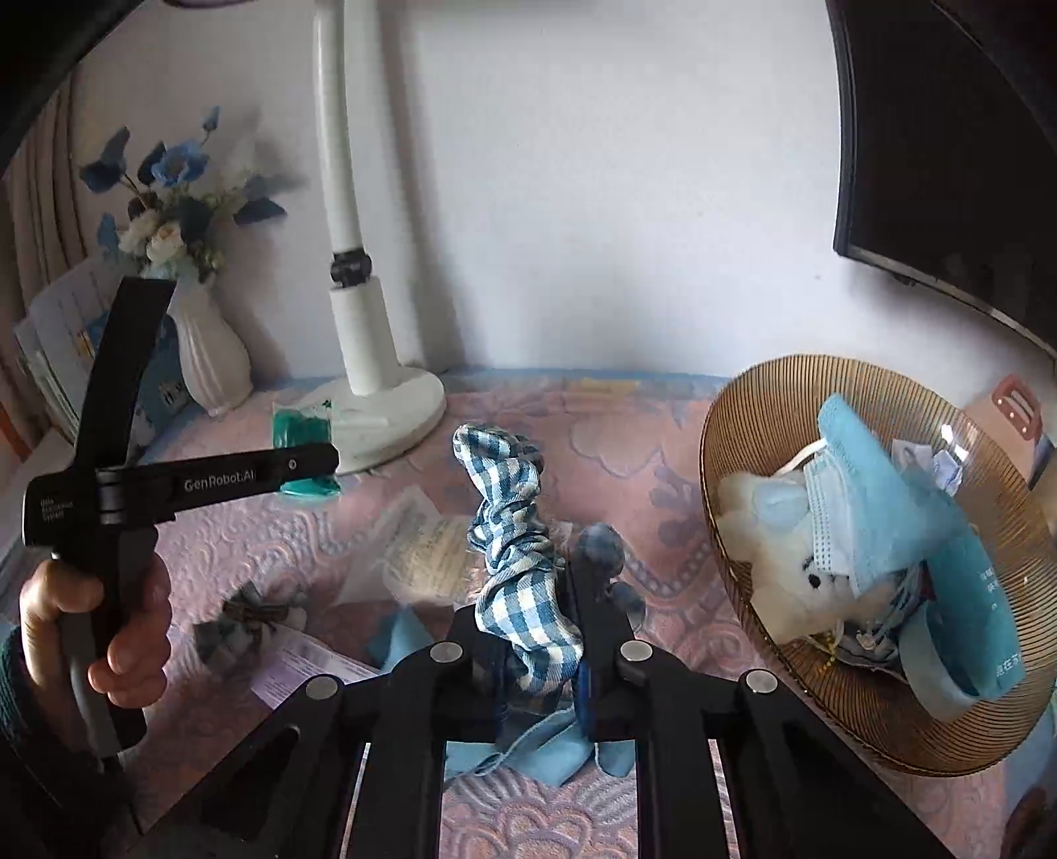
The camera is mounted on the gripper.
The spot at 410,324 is forty millimetres above the tabletop.
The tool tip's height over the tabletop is seventy-two millimetres.
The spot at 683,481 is zero millimetres above the tabletop.
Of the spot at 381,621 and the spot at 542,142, the spot at 381,621 is lower.
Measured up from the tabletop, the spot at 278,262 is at one hundred forty millimetres.
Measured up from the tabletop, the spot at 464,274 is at eighty-six millimetres.
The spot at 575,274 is eighty-one millimetres above the tabletop.
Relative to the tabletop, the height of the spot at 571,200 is one hundred forty-nine millimetres.
